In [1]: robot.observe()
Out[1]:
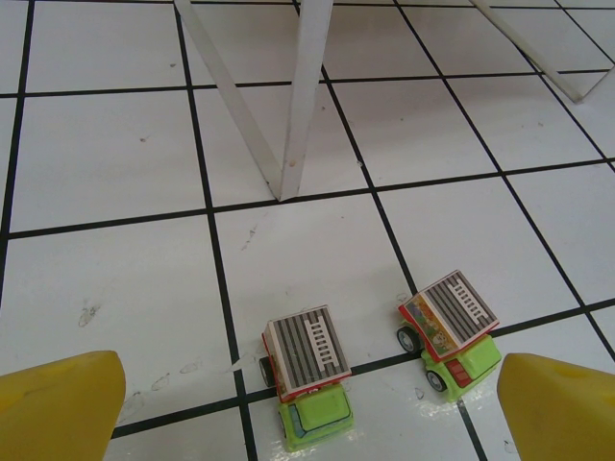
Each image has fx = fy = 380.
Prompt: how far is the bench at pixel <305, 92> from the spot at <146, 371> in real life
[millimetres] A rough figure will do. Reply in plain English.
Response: About 138 millimeters.

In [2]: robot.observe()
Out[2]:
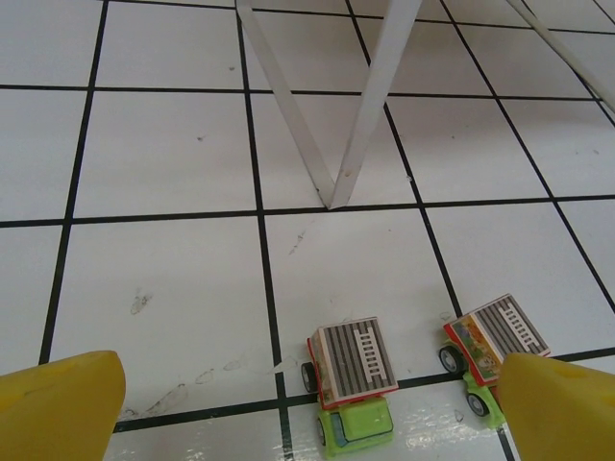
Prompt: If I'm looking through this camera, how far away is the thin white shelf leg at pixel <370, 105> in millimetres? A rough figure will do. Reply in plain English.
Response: The thin white shelf leg at pixel <370, 105> sits about 157 millimeters away.

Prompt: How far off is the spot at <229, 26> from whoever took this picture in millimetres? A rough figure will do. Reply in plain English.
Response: It's 297 millimeters away.

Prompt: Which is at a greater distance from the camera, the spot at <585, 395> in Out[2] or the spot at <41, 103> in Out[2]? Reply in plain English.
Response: It would be the spot at <41, 103> in Out[2].

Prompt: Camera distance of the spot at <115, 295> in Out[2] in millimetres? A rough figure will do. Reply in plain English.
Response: The depth is 180 millimeters.

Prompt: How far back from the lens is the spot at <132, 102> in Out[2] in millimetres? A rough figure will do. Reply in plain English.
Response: Close to 242 millimeters.

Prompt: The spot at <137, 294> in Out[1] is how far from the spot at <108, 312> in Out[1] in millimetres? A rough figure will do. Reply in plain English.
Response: Around 15 millimeters.

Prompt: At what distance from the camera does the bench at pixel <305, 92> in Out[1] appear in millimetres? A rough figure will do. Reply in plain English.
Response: It's roughly 155 millimeters from the lens.

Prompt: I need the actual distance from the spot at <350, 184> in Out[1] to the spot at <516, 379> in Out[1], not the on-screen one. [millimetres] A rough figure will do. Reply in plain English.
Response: 164 millimeters or so.

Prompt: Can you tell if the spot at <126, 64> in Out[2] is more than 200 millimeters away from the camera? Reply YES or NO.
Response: YES

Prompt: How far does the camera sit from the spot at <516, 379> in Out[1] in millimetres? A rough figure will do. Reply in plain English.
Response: 87 millimeters.

